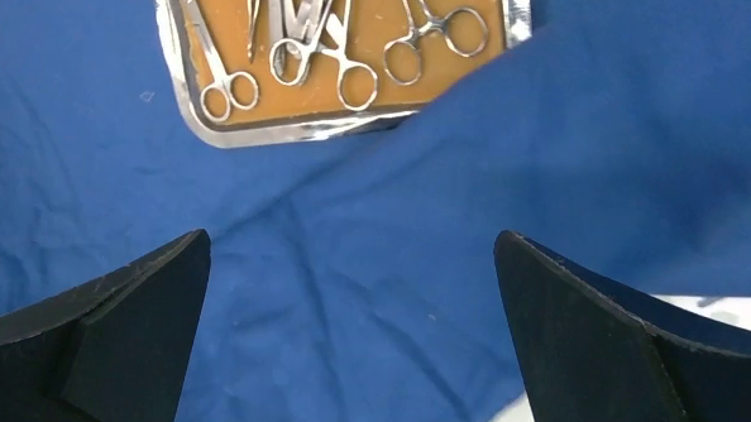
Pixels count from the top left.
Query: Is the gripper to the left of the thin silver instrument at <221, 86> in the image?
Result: No.
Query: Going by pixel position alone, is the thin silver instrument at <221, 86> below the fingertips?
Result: No.
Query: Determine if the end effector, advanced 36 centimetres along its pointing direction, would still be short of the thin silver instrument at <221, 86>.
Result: No.
